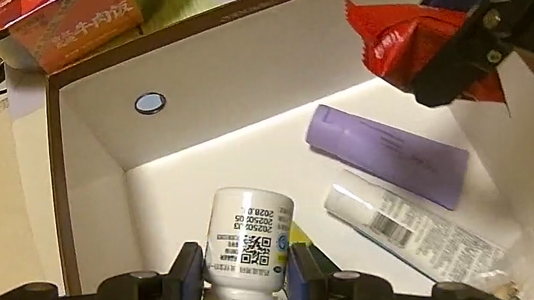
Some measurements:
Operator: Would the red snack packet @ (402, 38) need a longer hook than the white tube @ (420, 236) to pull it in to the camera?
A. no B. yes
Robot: A. no
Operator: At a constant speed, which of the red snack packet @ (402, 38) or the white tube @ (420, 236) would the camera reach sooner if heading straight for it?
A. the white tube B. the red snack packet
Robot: B. the red snack packet
